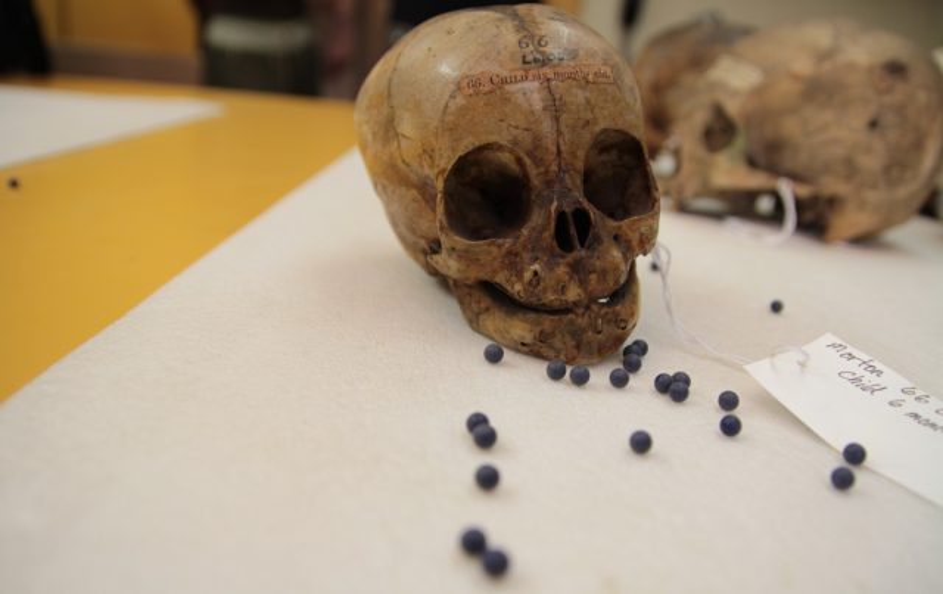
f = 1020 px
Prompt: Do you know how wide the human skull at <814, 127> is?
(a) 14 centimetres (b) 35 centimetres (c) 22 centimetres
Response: a

